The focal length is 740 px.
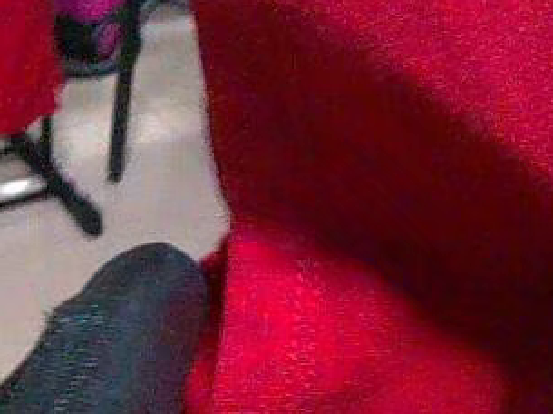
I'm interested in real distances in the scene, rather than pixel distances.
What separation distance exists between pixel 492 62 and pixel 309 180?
0.026m

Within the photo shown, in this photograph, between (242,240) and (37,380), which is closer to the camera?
(37,380)

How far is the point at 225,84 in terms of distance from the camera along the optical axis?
8.5 centimetres

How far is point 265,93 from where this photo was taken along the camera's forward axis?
84 millimetres

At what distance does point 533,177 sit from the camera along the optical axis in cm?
8.1

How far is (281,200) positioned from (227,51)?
0.071 ft

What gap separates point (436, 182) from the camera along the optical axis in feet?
0.286

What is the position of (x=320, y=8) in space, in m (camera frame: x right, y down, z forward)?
(0.005, -0.020, 0.076)

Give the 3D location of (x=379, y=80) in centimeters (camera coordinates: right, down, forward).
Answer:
(1.1, -1.3, 7.9)

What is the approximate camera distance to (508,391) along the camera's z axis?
0.339 feet

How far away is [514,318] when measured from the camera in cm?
10.0

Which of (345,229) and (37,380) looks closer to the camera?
(37,380)

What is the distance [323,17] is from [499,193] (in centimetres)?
2.9

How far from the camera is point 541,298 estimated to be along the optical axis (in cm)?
9.6

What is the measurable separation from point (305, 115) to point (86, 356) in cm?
3.6

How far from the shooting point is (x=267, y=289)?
95 millimetres

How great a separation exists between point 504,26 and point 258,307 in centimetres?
4.5

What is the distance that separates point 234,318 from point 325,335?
0.040ft

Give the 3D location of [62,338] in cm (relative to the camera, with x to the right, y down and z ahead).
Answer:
(-2.1, 1.3, 7.5)

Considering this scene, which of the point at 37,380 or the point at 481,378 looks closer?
the point at 37,380

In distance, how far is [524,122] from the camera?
3.14 inches
